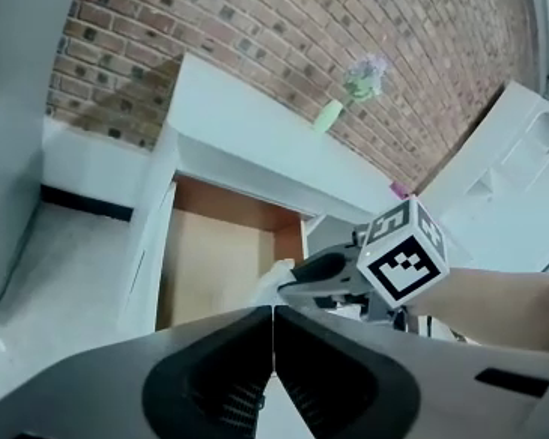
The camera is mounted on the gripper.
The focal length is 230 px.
Question: What's the camera's distance to point <254, 221>? Use a full sentence.
Answer: Along the camera's viewing axis, point <254, 221> is 21 inches out.

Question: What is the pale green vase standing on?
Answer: The pale green vase is standing on top of the white cabinet.

Question: Straight-line distance, point <235, 105> to the drawer at pixel <205, 266>? Use a full sentence.
Answer: As the crow flies, point <235, 105> to the drawer at pixel <205, 266> is 13 inches.

Question: Depth of the drawer at pixel <205, 266> from the viewer? Use a full sentence.
Answer: From the viewpoint of this photo, the drawer at pixel <205, 266> is 18 inches away.

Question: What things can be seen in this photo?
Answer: There is a brick-patterned wall, a white cabinet with an open drawer, a vase with flowers, a patterned cube, a person's arm and black gripper fingers.

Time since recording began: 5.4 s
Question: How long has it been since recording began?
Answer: It has been 5.4 seconds since recording began.

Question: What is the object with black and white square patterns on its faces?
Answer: A marker cube

Question: point <235, 105> vs point <348, 221>, which is further away
Use a full sentence.
Answer: Seen from the camera, of point <235, 105> and point <348, 221> the further one is point <348, 221>.

